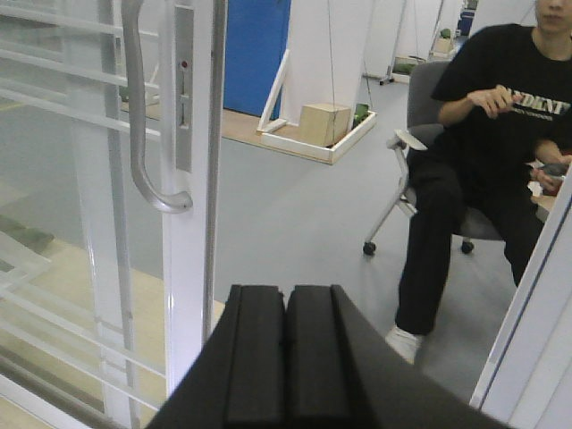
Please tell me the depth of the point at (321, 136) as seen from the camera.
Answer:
293.2 centimetres
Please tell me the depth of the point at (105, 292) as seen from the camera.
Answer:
84.1 centimetres
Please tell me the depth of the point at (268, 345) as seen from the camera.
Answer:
9.3 centimetres
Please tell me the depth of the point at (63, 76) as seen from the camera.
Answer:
68.2 centimetres
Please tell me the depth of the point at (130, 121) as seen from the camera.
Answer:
54.9 centimetres
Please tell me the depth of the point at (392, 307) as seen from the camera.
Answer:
166.7 centimetres
